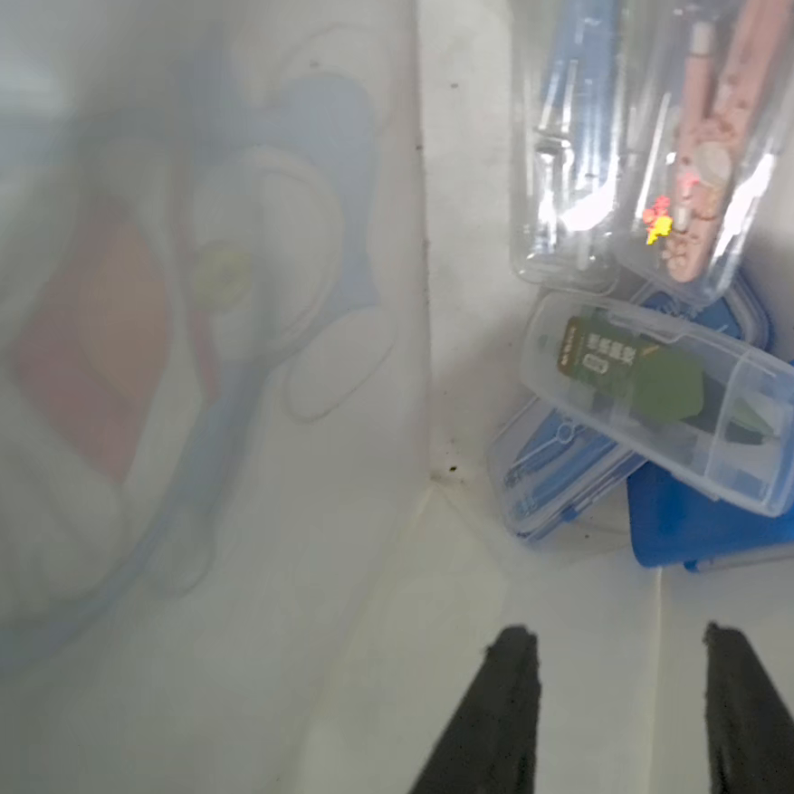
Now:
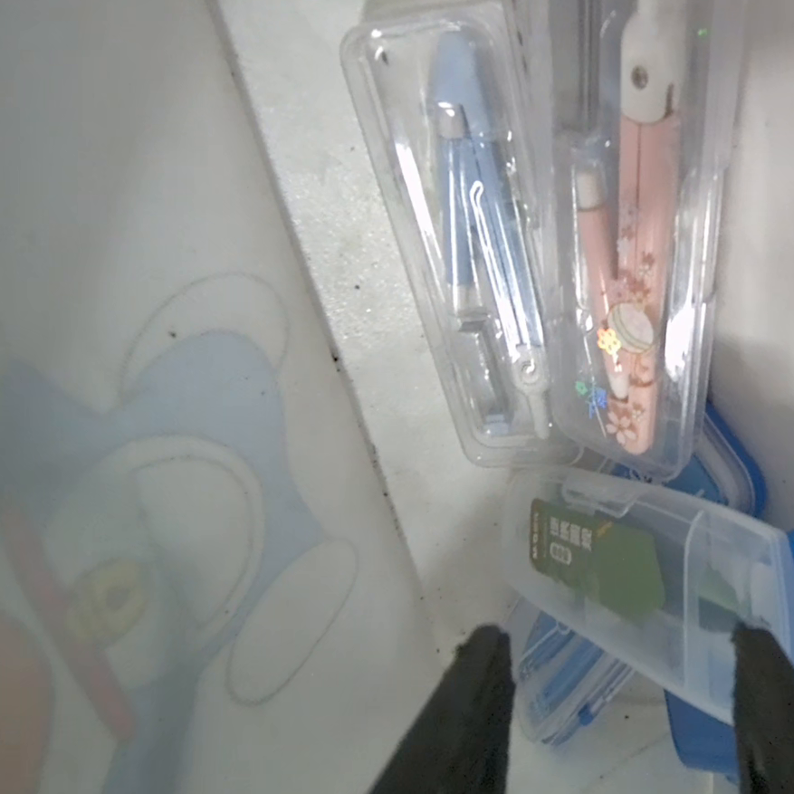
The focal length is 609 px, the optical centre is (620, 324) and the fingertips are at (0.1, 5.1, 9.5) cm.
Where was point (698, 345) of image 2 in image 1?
[759, 197]
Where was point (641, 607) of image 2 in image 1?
[663, 419]
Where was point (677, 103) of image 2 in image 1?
out of view
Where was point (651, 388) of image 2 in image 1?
[711, 223]
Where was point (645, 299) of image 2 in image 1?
[730, 140]
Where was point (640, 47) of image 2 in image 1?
out of view
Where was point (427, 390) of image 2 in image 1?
[487, 201]
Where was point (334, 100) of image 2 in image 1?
out of view
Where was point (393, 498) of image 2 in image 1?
[430, 294]
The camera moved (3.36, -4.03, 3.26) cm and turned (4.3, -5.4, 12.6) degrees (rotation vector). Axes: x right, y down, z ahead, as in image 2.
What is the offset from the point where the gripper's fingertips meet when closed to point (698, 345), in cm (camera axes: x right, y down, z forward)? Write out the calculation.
Same point in image 1: (759, 197)
Lens distortion: small, but non-square pixels can throw off triangulation
Depth ≈ 17.0 cm
Right of the camera = (x - centre x) · depth / focal length = (698 - 620) · 17.0 / 609 = 2.2 cm
Down from the camera = (y - centre y) · depth / focal length = (345 - 324) · 17.0 / 609 = 0.6 cm
From the fingertips = (right, down, depth) - fingertips = (2.2, 0.6, 17.0) - (0.1, 5.1, 9.5) = (2.1, -4.5, 7.5) cm
Would closing now pinch that exact spot? no
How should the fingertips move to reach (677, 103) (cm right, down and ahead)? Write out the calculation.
Same point in image 1: out of view, so can't triangulate
Depth ≈ 13.7 cm
Right of the camera ≈ 1.3 cm
Down from the camera ≈ -4.6 cm
From the fingertips = (right, down, depth) - fingertips = (1.3, -4.6, 13.7) - (0.1, 5.1, 9.5) = (1.2, -9.7, 4.2) cm
Would closing now pinch that exact spot? no
